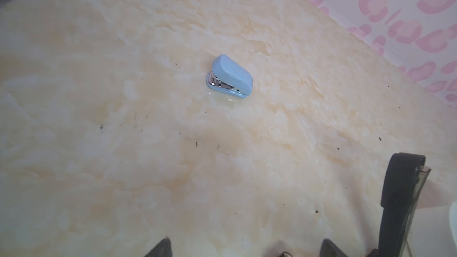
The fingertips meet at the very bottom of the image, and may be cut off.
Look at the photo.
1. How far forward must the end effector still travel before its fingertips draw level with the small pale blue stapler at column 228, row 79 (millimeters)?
Approximately 175 millimeters.
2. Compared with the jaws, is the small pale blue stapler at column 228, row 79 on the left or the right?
Left.
